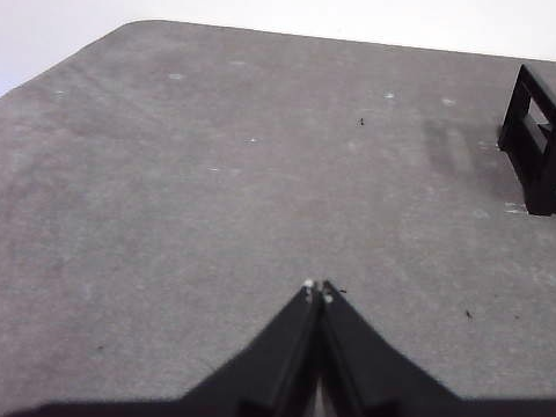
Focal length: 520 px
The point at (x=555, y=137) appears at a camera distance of 36.7 cm.
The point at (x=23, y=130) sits 46.5 cm from the camera.
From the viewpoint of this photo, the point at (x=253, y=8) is 73.0 cm away.
